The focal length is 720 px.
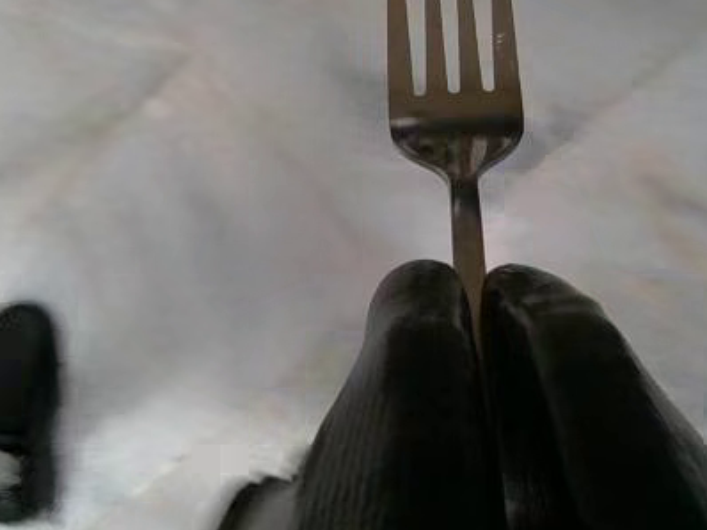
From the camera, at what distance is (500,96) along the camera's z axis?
4.81 inches

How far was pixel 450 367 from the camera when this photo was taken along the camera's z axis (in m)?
0.067

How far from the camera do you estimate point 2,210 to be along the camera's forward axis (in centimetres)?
65.4

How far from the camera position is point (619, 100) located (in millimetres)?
625

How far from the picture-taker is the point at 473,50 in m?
0.128

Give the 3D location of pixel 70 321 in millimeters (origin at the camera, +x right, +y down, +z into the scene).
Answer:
(-261, 51, 653)

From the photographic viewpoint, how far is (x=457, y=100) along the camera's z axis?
0.123 metres

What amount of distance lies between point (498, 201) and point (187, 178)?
0.928ft

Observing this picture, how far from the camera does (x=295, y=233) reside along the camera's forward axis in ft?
2.102

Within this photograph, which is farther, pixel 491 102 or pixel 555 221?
pixel 555 221

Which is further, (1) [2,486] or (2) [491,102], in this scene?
(1) [2,486]

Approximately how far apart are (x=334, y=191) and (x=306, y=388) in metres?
0.180

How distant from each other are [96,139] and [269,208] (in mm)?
173

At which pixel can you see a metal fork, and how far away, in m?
[457, 125], 0.122 m

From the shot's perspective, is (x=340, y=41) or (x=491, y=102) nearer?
(x=491, y=102)

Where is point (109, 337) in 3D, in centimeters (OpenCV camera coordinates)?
(-22.5, 6.5, 65.2)

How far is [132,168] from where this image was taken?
64.7 centimetres
